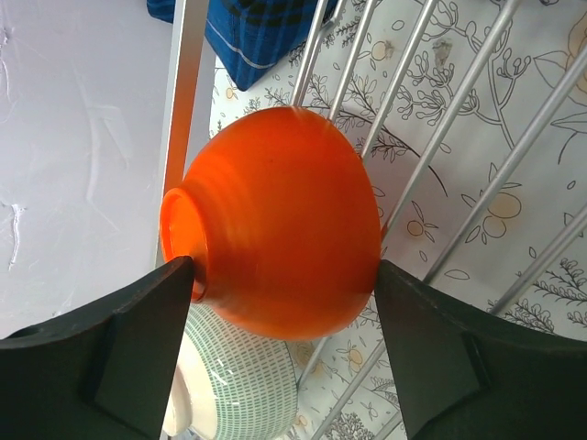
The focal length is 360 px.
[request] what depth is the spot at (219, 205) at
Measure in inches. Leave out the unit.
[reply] 5.0
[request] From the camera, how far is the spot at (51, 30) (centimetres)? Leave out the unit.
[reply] 23.5
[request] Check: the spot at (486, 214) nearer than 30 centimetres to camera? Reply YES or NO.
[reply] YES
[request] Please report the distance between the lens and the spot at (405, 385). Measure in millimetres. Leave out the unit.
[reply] 109
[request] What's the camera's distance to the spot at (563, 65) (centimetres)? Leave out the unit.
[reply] 12.4
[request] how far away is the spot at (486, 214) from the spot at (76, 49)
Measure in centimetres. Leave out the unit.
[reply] 27.7
